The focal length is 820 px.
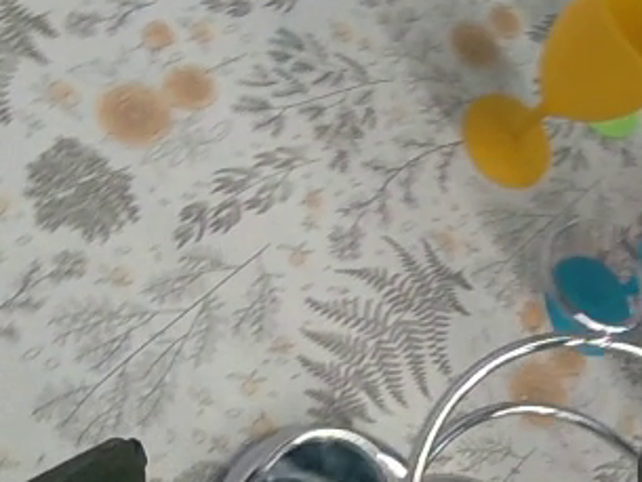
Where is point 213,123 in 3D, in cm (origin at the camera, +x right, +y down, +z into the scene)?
(-6.5, -7.1, 53.1)

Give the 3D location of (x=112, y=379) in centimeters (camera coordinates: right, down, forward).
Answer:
(-11.3, 7.7, 45.5)

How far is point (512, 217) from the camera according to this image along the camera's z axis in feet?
1.928

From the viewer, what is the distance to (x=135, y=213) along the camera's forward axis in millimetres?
494

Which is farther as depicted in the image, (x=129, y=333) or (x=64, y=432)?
(x=129, y=333)

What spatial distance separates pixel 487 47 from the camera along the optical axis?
63.3cm

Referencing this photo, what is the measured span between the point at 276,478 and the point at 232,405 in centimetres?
5.2

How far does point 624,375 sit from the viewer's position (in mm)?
575

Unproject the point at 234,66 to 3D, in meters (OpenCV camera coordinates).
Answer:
(-0.053, -0.110, 0.551)

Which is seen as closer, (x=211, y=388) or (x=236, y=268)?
(x=211, y=388)

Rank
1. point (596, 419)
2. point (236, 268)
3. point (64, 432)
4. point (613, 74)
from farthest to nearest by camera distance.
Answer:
point (596, 419) > point (236, 268) > point (613, 74) > point (64, 432)

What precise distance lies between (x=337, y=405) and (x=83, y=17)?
278 mm

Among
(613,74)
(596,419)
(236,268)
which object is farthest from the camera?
(596,419)

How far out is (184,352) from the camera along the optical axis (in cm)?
47.4

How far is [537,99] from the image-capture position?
63.3 centimetres

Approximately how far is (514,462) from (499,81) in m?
0.286

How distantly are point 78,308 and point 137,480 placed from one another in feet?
1.080

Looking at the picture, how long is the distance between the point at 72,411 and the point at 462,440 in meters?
0.236

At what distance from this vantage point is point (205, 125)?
1.736 ft

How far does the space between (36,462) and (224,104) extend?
244 millimetres

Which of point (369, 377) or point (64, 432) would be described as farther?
point (369, 377)

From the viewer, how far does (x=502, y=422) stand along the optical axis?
52.8 cm

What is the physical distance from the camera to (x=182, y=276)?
1.606ft
